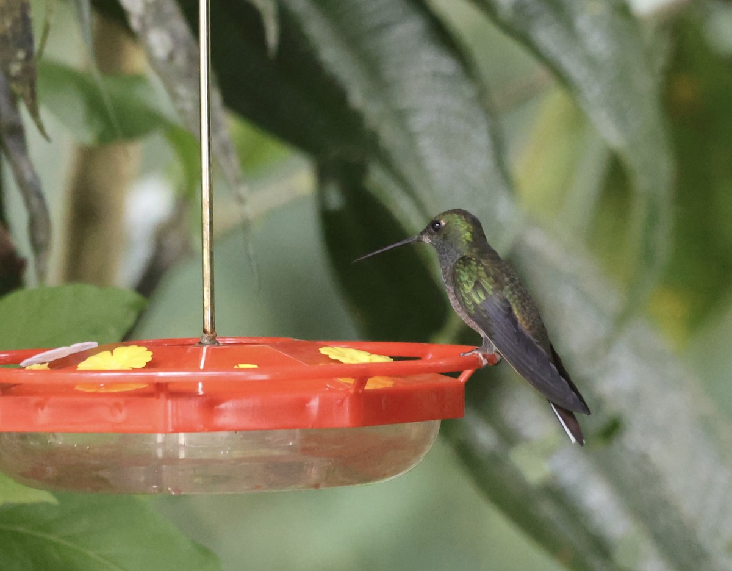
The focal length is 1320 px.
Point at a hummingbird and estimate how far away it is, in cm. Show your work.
Pixel: (500, 310)
Opposite edges: (432, 219), (583, 441)
Span in the image = √((583 - 432)² + (441 - 219)²) = 268 px
True span ≈ 10.7 cm
Depth = focal length · true span / span in the image = 1320 · 10.7 / 268 = 52.7 cm
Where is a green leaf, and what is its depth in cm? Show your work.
Pixel: (94, 106)
Opposite edges: (38, 85), (172, 124)
Span in the image = √((172 - 38)² + (124 - 85)²) = 140 px
True span ≈ 6.9 cm
Depth = focal length · true span / span in the image = 1320 · 6.9 / 140 = 65.1 cm
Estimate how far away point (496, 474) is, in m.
0.712
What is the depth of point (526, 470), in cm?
70.8
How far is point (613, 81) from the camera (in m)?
0.645
